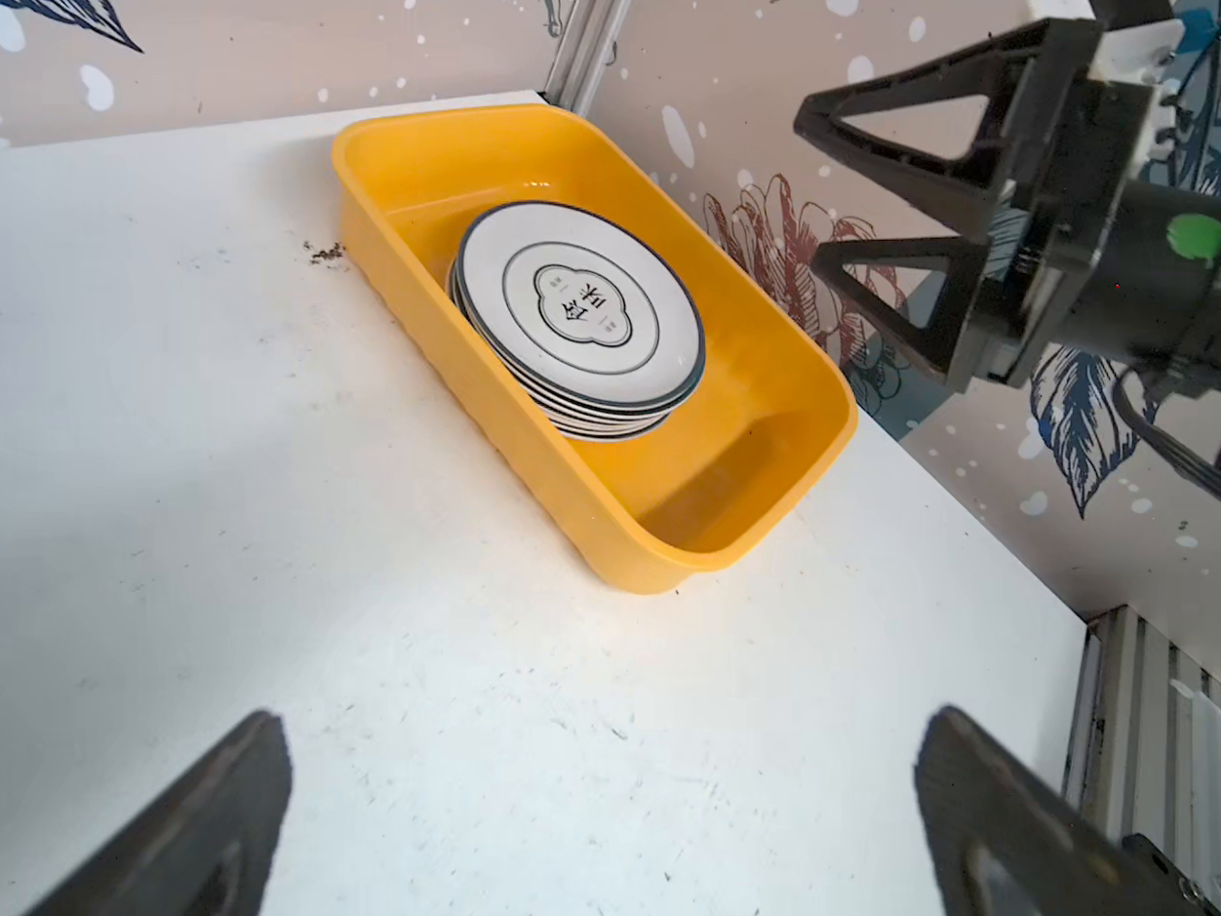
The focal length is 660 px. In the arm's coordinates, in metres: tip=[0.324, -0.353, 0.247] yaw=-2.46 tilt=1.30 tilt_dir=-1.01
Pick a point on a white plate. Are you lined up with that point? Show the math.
White plate: pixel (575, 298)
Where the gripper would land if lowered straight down: below the picture
Offset right in the picture ≈ 0.061 m
Offset up in the picture ≈ 0.329 m
Picture right, in the arm's axes = (cos(yaw), sin(yaw)) = (cos(-2.46), sin(-2.46)) = (-0.777, -0.630)
Picture up, in the arm's axes = (-sin(yaw), cos(yaw)) = (0.630, -0.777)
Move = offset right × picture right + offset up × picture up = 0.061 × (-0.777, -0.630) + 0.329 × (0.630, -0.777) = (0.160, -0.294) m
Target = tip + move = (0.324, -0.353) + (0.160, -0.294) = (0.484, -0.647) m
Length of the move = √(0.160² + (-0.294)²) = 0.335 m
Lined up (within 0.02 m)? 0.335 ≥ 0.02, so no
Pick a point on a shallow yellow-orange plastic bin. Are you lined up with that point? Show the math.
Shallow yellow-orange plastic bin: pixel (673, 501)
Where the gripper would land if lowered straight down: below the picture
Offset right in the picture ≈ 0.150 m
Offset up in the picture ≈ 0.223 m
Picture right, in the arm's axes = (cos(yaw), sin(yaw)) = (cos(-2.46), sin(-2.46)) = (-0.777, -0.630)
Picture up, in the arm's axes = (-sin(yaw), cos(yaw)) = (0.630, -0.777)
Move = offset right × picture right + offset up × picture up = 0.150 × (-0.777, -0.630) + 0.223 × (0.630, -0.777) = (0.024, -0.268) m
Target = tip + move = (0.324, -0.353) + (0.024, -0.268) = (0.348, -0.621) m
Length of the move = √(0.024² + (-0.268)²) = 0.269 m
Lined up (within 0.02 m)? 0.269 ≥ 0.02, so no
